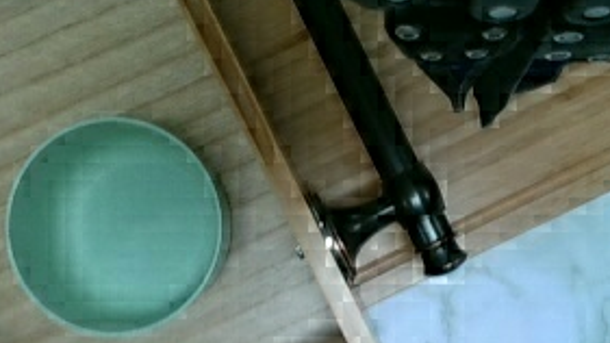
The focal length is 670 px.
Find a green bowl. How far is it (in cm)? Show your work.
Position in the image: (118, 209)
Edges: (33, 298), (193, 156)
Size in pixels = √((193 - 33)² + (298 - 156)²) = 214 px
Real size ≈ 11.8 cm
Depth = focal length × real size / size in pixels = 670 × 11.8 / 214 = 36.9 cm
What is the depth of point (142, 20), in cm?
40.5
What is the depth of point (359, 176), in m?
0.413
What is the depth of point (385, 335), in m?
0.431
